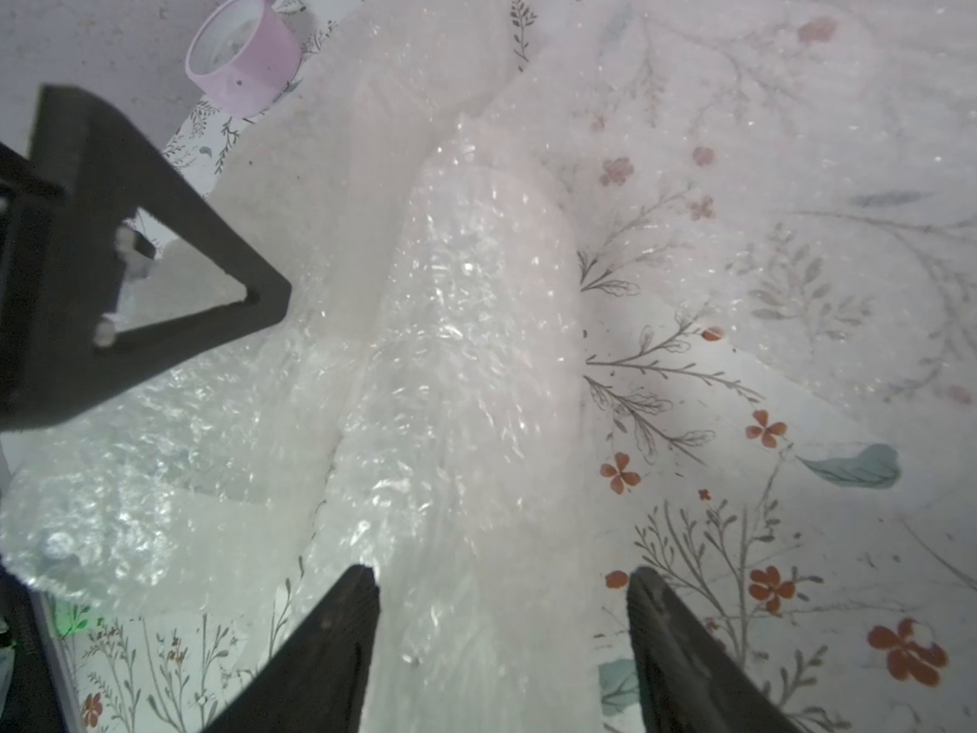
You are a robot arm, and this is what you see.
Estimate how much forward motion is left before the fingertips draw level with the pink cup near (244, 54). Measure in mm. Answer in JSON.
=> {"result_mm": 303}
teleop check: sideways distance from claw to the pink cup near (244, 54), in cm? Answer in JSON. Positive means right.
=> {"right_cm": -19}
